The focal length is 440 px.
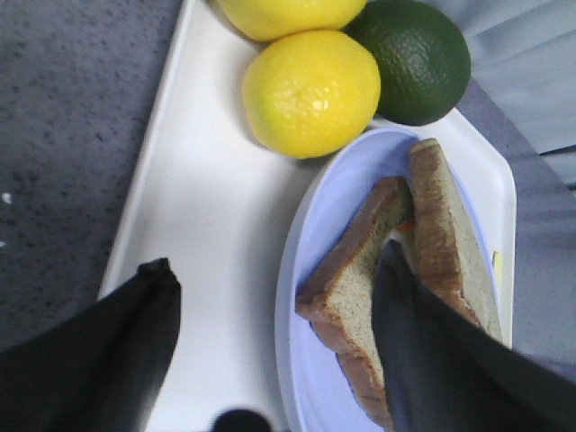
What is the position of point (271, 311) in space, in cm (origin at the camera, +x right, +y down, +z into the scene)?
(-0.9, 6.0, 22.9)

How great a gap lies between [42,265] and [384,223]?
0.170 m

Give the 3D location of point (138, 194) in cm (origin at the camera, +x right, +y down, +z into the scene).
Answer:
(-6.1, 0.0, 18.0)

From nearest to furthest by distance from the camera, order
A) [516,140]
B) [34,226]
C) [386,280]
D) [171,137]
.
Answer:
1. [386,280]
2. [34,226]
3. [171,137]
4. [516,140]

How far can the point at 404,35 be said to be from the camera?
0.807 feet

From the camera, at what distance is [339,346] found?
8.80 inches

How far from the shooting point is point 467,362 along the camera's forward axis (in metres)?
0.074

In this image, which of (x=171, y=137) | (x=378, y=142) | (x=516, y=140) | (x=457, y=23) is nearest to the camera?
(x=171, y=137)

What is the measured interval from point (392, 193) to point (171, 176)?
12.9 cm

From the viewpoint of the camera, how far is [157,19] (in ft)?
0.648

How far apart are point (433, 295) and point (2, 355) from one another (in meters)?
0.079

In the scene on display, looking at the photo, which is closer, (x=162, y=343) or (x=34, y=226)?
(x=162, y=343)

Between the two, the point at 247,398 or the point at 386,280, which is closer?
the point at 386,280

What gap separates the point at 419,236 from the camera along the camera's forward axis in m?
0.216

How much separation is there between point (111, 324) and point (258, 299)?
14.8 cm

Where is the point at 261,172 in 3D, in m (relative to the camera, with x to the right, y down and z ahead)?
(-0.015, -0.013, 0.234)

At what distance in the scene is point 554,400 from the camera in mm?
63

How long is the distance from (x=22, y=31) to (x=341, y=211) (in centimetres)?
16.9

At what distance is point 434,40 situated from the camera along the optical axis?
25.3 centimetres

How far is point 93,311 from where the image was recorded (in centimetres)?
8.4

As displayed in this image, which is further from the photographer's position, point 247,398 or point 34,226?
point 247,398

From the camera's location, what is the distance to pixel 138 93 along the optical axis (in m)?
0.188

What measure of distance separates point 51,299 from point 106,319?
0.305 ft
